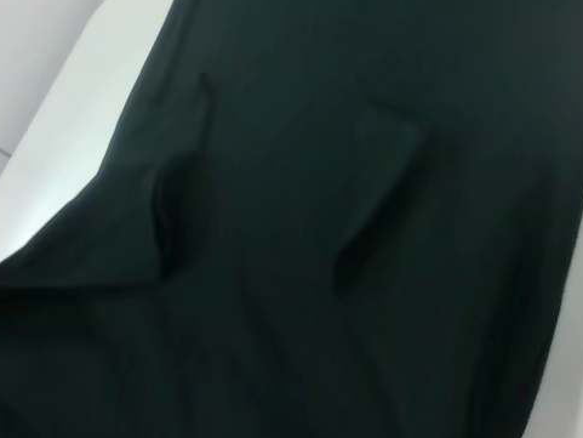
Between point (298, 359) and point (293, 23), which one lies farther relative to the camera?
point (293, 23)

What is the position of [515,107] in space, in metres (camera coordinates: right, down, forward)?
(0.094, -0.047, 0.312)

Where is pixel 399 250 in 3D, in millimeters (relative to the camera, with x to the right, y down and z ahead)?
(46, 14, 317)

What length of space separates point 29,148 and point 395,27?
1.759 feet

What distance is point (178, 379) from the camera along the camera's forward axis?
369 mm

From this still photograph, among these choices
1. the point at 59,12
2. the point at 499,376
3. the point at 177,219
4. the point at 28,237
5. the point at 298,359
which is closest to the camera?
the point at 499,376

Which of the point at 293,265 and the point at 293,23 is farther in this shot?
the point at 293,23

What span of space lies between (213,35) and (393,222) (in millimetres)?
294

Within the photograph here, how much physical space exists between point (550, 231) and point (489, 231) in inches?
0.89

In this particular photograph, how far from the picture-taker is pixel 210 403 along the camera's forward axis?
13.60 inches

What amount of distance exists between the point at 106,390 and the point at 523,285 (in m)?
0.240

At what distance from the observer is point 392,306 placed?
30.4cm

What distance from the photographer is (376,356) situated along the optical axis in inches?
11.68

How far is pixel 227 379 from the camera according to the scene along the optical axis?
13.61 inches

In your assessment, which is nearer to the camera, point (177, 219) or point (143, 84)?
point (177, 219)

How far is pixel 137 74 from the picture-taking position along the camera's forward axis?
0.653 meters

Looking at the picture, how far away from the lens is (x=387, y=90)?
1.217ft

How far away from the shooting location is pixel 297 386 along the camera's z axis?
12.50 inches

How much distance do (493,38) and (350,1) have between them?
12.2cm

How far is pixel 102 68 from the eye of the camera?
0.746m

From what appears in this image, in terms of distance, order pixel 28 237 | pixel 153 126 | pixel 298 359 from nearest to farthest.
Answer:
1. pixel 298 359
2. pixel 153 126
3. pixel 28 237

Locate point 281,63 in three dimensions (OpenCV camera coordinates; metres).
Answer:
(-0.006, -0.097, 0.459)

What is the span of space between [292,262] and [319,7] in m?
0.184
